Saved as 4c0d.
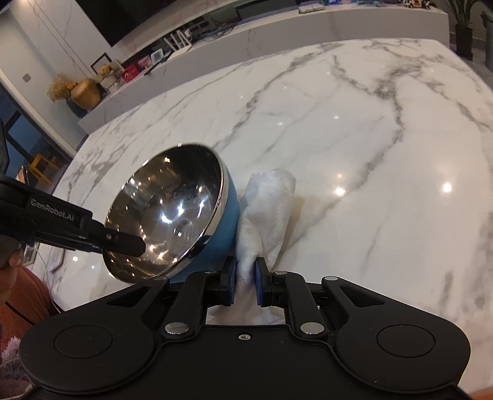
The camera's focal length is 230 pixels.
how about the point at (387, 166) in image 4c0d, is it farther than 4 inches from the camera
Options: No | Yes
Yes
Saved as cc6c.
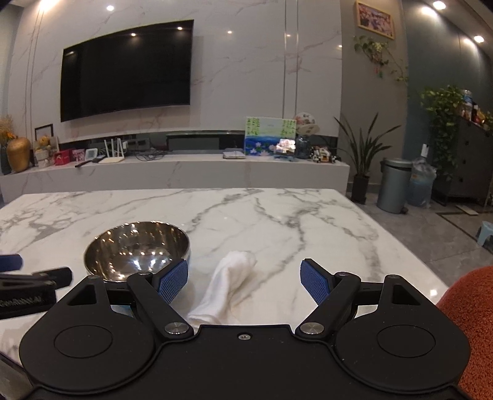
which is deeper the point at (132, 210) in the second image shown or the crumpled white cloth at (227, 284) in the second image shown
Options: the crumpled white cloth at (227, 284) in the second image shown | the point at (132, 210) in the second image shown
the point at (132, 210) in the second image shown
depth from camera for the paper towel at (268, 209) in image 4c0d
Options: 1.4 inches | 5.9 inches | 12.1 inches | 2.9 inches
5.9 inches
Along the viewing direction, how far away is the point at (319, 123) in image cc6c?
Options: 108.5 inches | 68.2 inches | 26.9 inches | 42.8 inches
68.2 inches
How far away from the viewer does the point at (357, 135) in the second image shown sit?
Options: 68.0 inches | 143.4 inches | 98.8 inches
68.0 inches
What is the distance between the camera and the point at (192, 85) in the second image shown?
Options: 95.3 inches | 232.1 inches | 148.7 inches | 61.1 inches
61.1 inches
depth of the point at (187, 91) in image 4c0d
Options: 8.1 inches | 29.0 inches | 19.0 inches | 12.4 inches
19.0 inches
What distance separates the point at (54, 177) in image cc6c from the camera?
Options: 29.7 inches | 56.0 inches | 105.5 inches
56.0 inches
